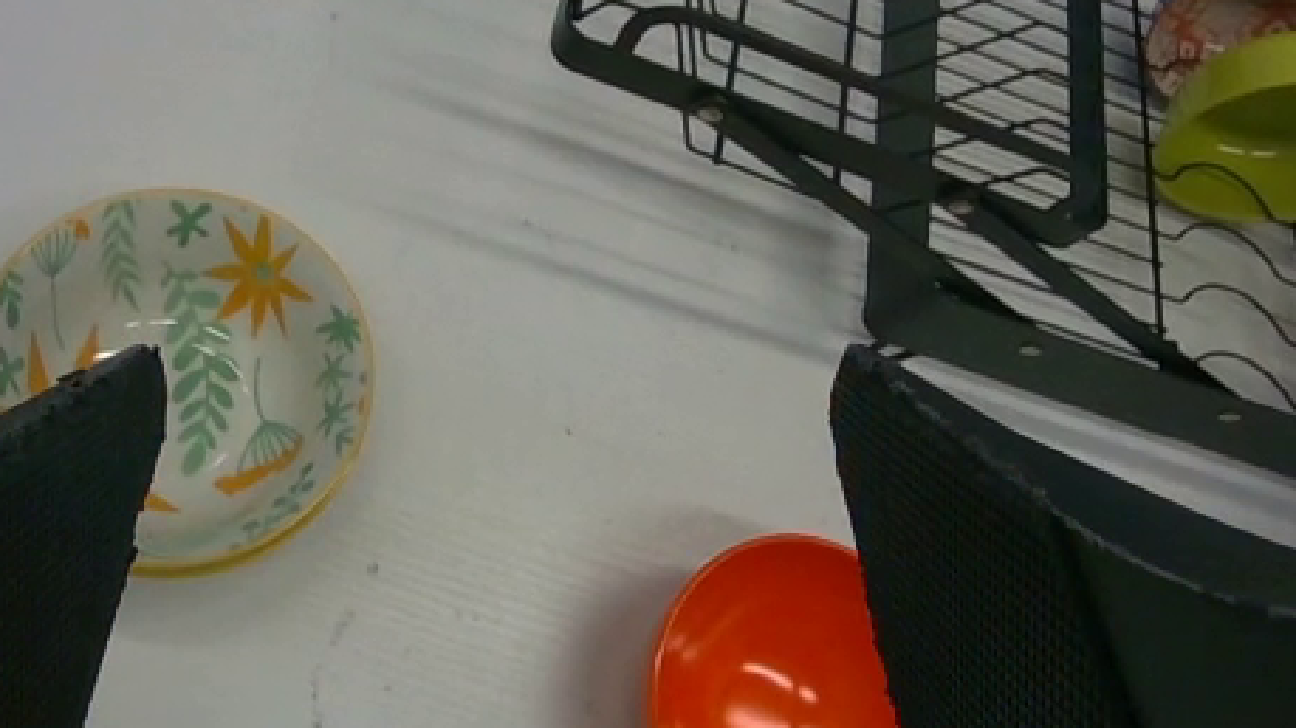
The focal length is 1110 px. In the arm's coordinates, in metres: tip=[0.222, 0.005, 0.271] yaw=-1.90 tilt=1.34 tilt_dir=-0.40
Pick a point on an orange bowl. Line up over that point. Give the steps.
Orange bowl: pixel (769, 706)
Where the gripper would land: (301, 667)
Error right in the image ≈ 0.162 m
Error up in the image ≈ -0.010 m
Image right, in the arm's axes = (cos(yaw), sin(yaw)) = (cos(-1.90), sin(-1.90)) = (-0.323, -0.946)
Image up, in the arm's axes = (-sin(yaw), cos(yaw)) = (0.946, -0.323)
Move = error right × image right + error up × image up = 0.162 × (-0.323, -0.946) + (-0.010) × (0.946, -0.323) = (-0.062, -0.150) m
Target = tip + move = (0.222, 0.005) + (-0.062, -0.150) = (0.160, -0.145) m
Distance to move = √((-0.062)² + (-0.150)²) = 0.162 m
Lined up before moving (within 0.02 m)? 0.162 ≥ 0.02, so no
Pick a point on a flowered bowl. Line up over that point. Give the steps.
Flowered bowl: pixel (210, 277)
Where the gripper would land: (301, 667)
Error right in the image ≈ -0.046 m
Error up in the image ≈ 0.120 m
Image right, in the arm's axes = (cos(yaw), sin(yaw)) = (cos(-1.90), sin(-1.90)) = (-0.323, -0.946)
Image up, in the arm's axes = (-sin(yaw), cos(yaw)) = (0.946, -0.323)
Move = error right × image right + error up × image up = -0.046 × (-0.323, -0.946) + 0.120 × (0.946, -0.323) = (0.128, 0.005) m
Target = tip + move = (0.222, 0.005) + (0.128, 0.005) = (0.350, 0.010) m
Distance to move = √(0.128² + 0.005²) = 0.128 m
Lined up before moving (within 0.02 m)? 0.128 ≥ 0.02, so no
